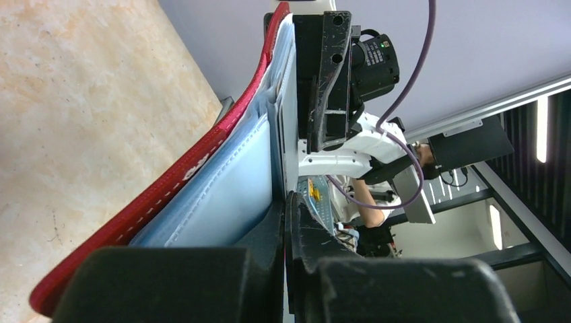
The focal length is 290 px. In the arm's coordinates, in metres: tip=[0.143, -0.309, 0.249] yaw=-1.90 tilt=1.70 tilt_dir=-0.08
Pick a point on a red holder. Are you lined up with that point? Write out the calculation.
Red holder: at (118, 231)
Going straight down, the gripper lands: left of the picture
Error right in the picture ≈ -0.061 m (measured in the arm's xy plane; from this camera angle, the point appears right of the landing spot)
Error up in the picture ≈ -0.066 m
Picture right, in the arm's axes = (cos(yaw), sin(yaw)) = (cos(-1.90), sin(-1.90)) = (-0.323, -0.946)
Picture up, in the arm's axes = (-sin(yaw), cos(yaw)) = (0.946, -0.323)
Move = error right · picture right + error up · picture up = -0.061 · (-0.323, -0.946) + (-0.066) · (0.946, -0.323) = (-0.043, 0.079) m
Goal = tip + move = (0.143, -0.309) + (-0.043, 0.079) = (0.100, -0.230) m
Length of the move = √((-0.043)² + 0.079²) = 0.090 m
Lined up (within 0.02 m)? 0.090 ≥ 0.02, so no
